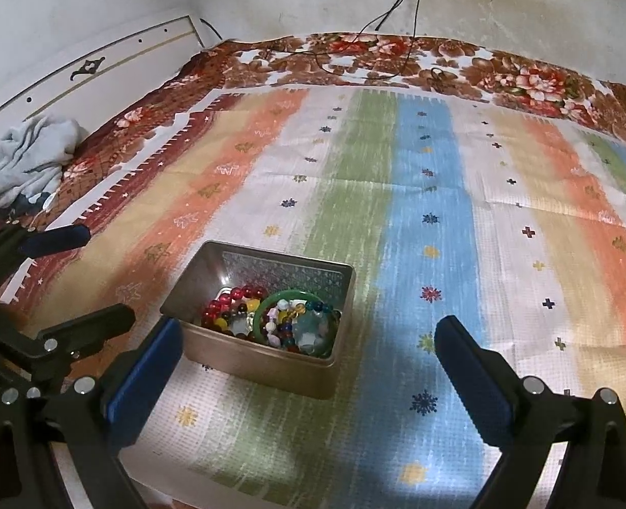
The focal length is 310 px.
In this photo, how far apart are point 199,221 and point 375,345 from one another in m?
0.277

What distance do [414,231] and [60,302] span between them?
1.545ft

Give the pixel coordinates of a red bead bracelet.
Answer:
[235,295]

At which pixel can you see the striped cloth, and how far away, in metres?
(464, 235), 0.355 metres

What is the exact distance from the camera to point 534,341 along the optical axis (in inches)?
9.55

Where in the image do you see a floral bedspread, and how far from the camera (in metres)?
(514,72), 0.703 metres

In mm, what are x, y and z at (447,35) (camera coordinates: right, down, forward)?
(489, -772, 838)

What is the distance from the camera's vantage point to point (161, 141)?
0.611 meters

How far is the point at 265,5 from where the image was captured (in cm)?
94.8

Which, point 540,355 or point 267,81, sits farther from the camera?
point 267,81

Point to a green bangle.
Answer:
(291, 297)

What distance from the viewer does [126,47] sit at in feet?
2.551

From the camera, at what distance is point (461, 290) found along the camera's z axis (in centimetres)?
30.1

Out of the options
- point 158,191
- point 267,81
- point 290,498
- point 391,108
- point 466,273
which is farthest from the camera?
point 267,81

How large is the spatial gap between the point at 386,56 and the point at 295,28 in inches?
16.73

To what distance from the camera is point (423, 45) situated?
0.844 m

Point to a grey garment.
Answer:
(26, 159)

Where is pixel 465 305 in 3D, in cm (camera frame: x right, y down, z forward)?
(15.4, 5.3, 28.8)

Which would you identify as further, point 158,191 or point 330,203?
point 158,191

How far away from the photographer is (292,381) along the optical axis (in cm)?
22.5

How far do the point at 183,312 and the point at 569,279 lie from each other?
0.427 metres

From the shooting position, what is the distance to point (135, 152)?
58.7 cm

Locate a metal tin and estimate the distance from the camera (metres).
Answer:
[194, 311], 0.276 metres
